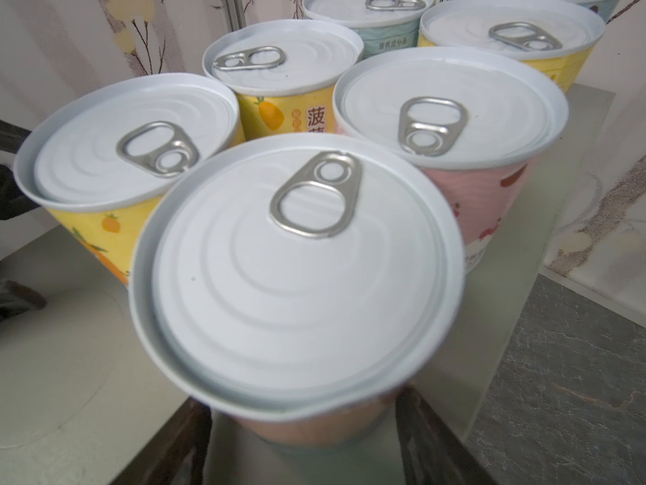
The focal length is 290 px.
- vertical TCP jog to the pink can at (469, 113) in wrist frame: Up: 8.1 cm
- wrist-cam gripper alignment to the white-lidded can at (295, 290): Left: 0.0 cm and up: 4.9 cm
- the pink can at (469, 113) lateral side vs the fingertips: Right
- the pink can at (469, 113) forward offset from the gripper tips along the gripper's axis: 4.2 cm
